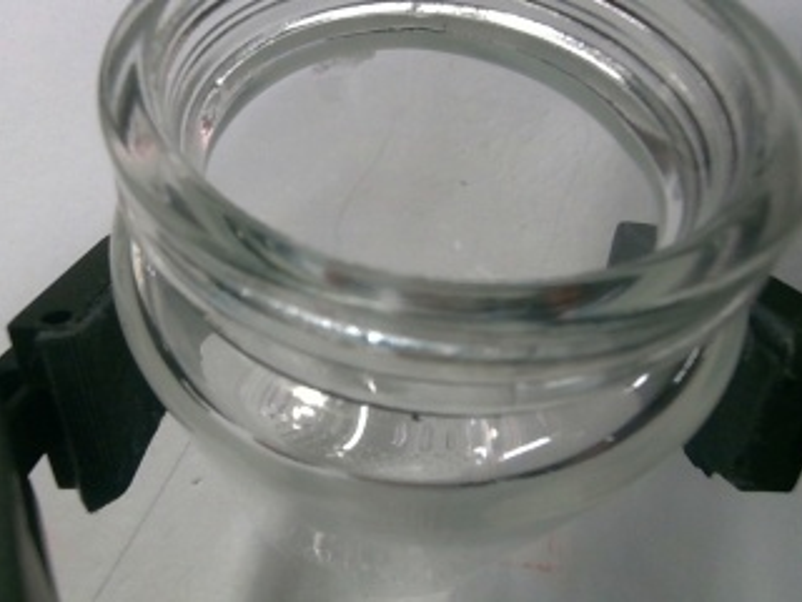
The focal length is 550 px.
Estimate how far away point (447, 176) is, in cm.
23.5
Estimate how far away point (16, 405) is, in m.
0.070
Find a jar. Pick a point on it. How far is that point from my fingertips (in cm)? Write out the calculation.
Where the fingertips would meet: at (390, 277), depth: about 10.8 cm
Jar: at (389, 156), depth: about 24.0 cm
Ahead = object depth - fingertip depth = 24.0 - 10.8 = 13.2 cm
Right of the fingertips: about 0.6 cm
Down from the fingertips: about -5.9 cm
Total distance = sqrt(ahead^2 + right^2 + down^2) = sqrt(13.2^2 + 0.6^2 + (-5.9)^2) = 14.5 cm
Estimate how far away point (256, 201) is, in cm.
22.1
